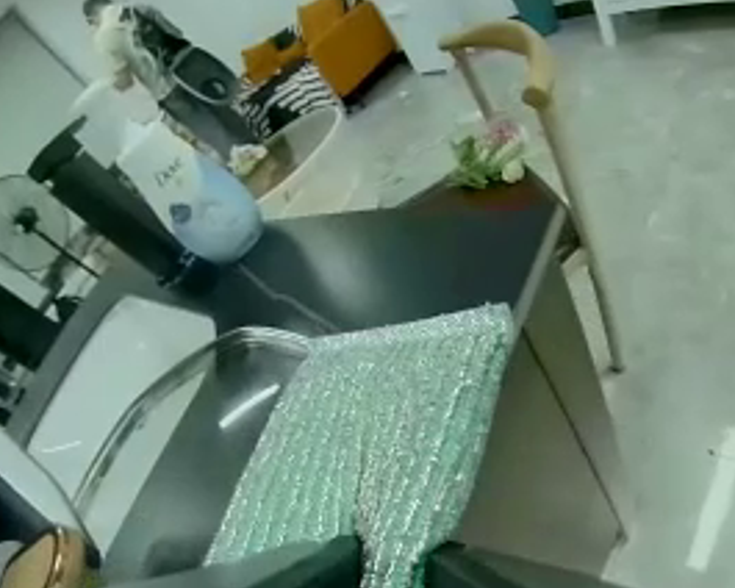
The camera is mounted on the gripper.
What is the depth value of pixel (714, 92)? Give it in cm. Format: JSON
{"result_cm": 113.6}

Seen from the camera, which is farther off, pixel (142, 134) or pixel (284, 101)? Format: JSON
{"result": "pixel (284, 101)"}

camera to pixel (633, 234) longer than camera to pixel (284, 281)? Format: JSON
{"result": true}

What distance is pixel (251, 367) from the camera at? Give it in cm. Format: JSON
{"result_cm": 23.8}

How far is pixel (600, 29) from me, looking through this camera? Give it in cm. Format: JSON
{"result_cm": 179.6}

